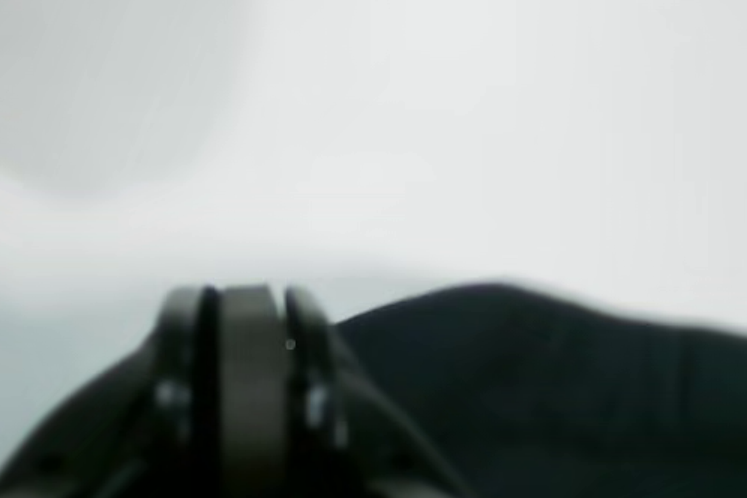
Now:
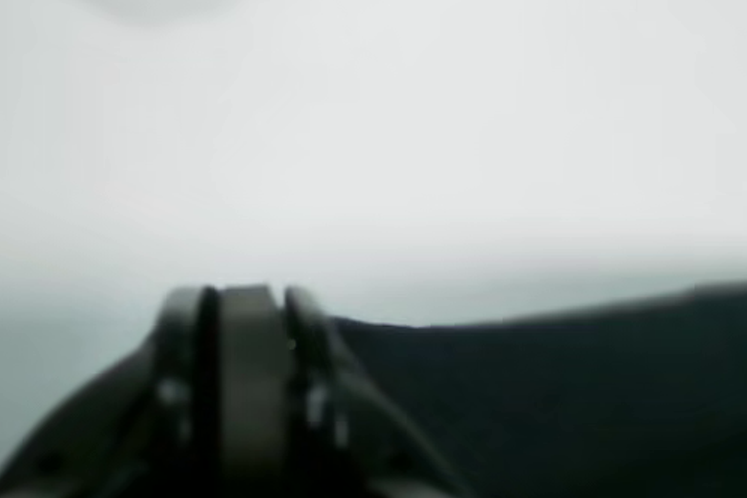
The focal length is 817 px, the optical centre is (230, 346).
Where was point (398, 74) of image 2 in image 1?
[413, 245]
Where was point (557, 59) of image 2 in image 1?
[623, 213]
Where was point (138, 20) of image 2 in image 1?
[70, 190]
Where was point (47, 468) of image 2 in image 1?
on the gripper
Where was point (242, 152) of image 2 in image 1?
hidden
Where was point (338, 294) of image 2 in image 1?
out of view
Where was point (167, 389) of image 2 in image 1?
on the gripper
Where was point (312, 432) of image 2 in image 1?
on the gripper
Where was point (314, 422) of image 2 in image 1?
on the gripper
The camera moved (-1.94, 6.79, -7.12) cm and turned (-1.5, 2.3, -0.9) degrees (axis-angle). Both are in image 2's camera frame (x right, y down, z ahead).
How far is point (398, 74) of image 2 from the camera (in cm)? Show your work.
In image 1: (413, 245)
Lens distortion: small
With the camera's turn undone = (413, 245) rotated by (1.5, -2.3, 0.9) degrees = (381, 227)
Shift in y = 227 - 74 = 153 px
Pixels from centre = 227 - 346 = -119 px
Depth = (focal length * move down - pixels from centre * move ahead) / shift = (817 * 6.79 - (-119) * (-7.12)) / 153 = (5547.43 - 847.28) / 153 = 4700.15 / 153 = 30.7 cm
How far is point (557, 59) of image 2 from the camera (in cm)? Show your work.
In image 1: (623, 213)
Lens distortion: small
With the camera's turn undone = (623, 213) rotated by (1.5, -2.3, 0.9) degrees = (587, 199)
Shift in y = 199 - 59 = 140 px
Pixels from centre = 199 - 346 = -147 px
Depth = (focal length * move down - pixels from centre * move ahead) / shift = (817 * 6.79 - (-147) * (-7.12)) / 140 = (5547.43 - 1046.64) / 140 = 4500.79 / 140 = 32.1 cm
